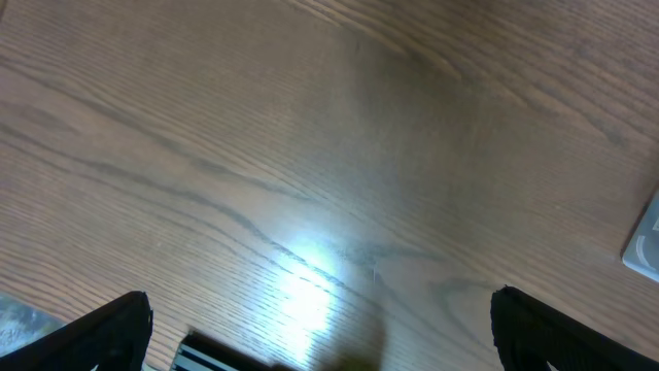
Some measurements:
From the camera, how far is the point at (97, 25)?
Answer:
Approximately 0.371m.
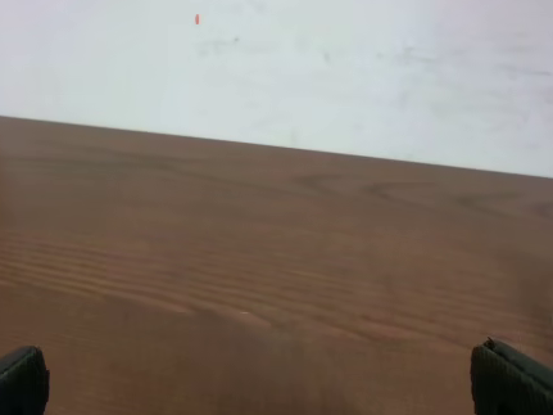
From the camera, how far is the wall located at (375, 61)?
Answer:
Approximately 0.531m.
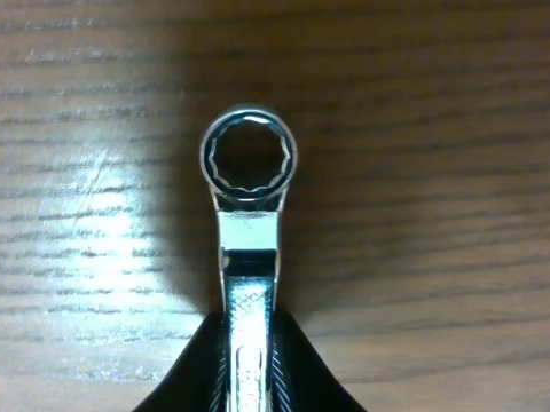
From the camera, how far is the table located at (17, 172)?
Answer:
Approximately 0.075m.
